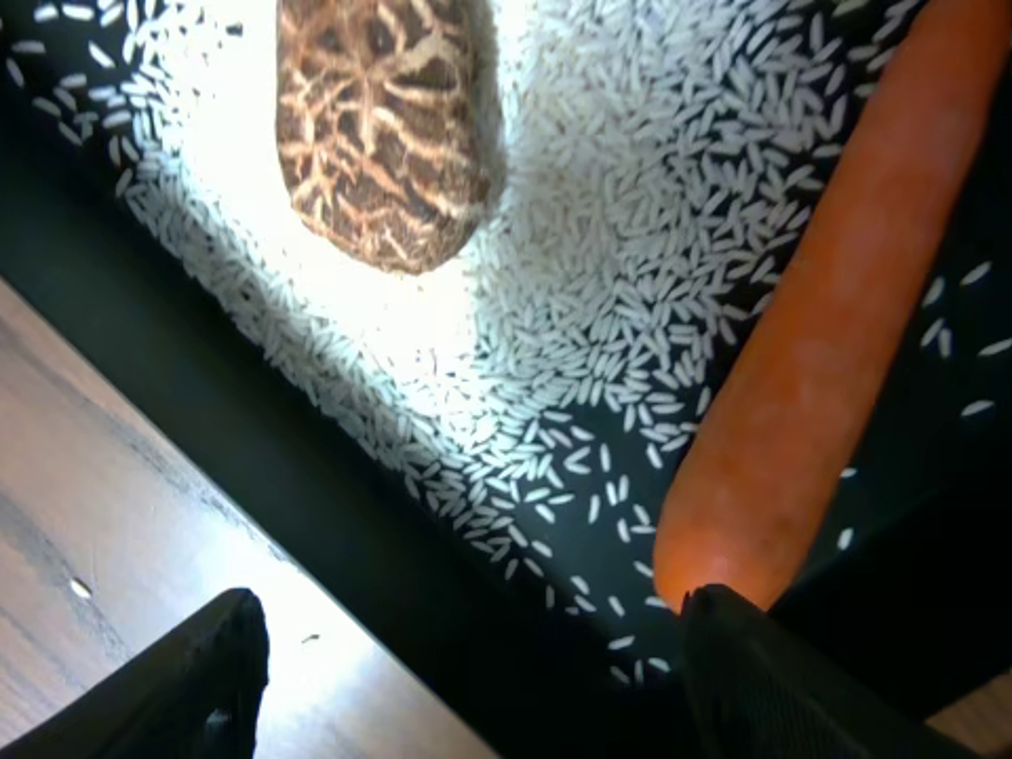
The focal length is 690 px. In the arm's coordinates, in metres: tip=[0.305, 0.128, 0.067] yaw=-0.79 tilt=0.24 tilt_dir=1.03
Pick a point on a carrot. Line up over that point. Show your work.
Carrot: pixel (757, 475)
Going straight down, the gripper lands at: (489, 450)
Gap right in the image ≈ 0.054 m
Gap up in the image ≈ 0.005 m (as if seen from straight overhead; perspective puts the point's pixel below the landing spot)
Image right, in the arm's axes = (cos(yaw), sin(yaw)) = (cos(-0.79), sin(-0.79)) = (0.704, -0.710)
Image up, in the arm's axes = (-sin(yaw), cos(yaw)) = (0.710, 0.704)
Move = gap right × image right + gap up × image up = 0.054 × (0.704, -0.710) + 0.005 × (0.710, 0.704) = (0.042, -0.035) m
Goal = tip + move = (0.305, 0.128) + (0.042, -0.035) = (0.347, 0.093) m
Length of the move = √(0.042² + (-0.035)²) = 0.055 m
Lined up already (within 0.02 m)? 0.055 ≥ 0.02, so no
